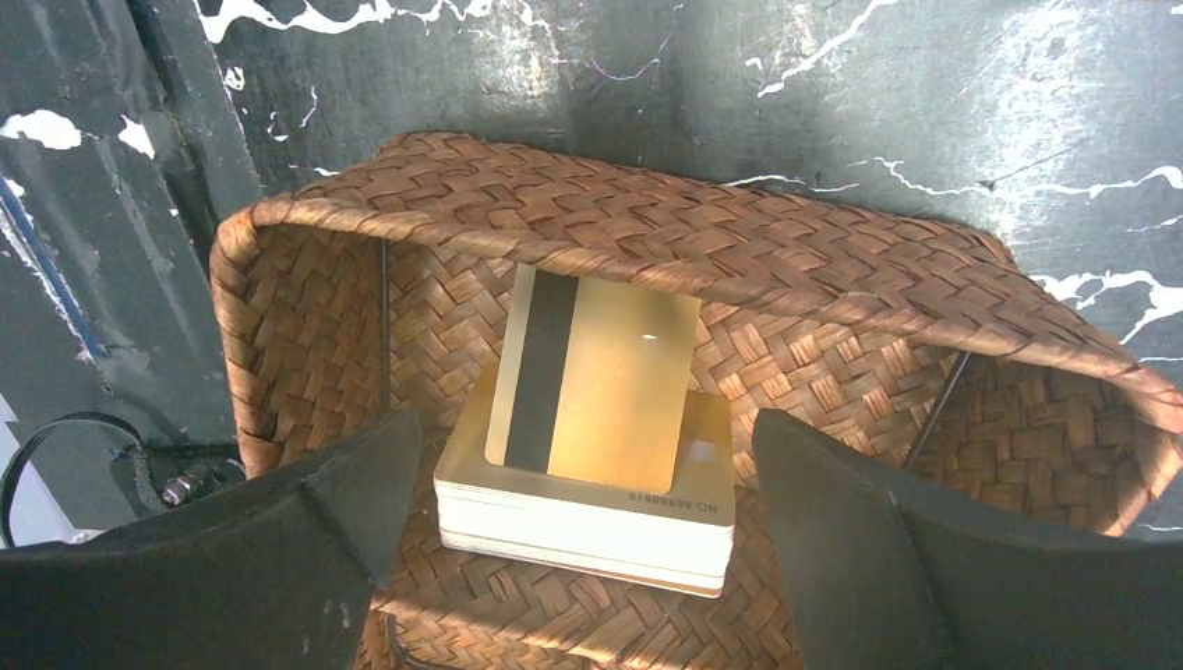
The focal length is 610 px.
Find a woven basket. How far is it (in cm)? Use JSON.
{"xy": [363, 265], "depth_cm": 18.7}
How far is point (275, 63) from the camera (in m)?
0.176
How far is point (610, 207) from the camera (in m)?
0.135
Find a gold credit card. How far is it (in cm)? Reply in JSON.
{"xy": [597, 355], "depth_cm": 17.1}
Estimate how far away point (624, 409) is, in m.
0.170
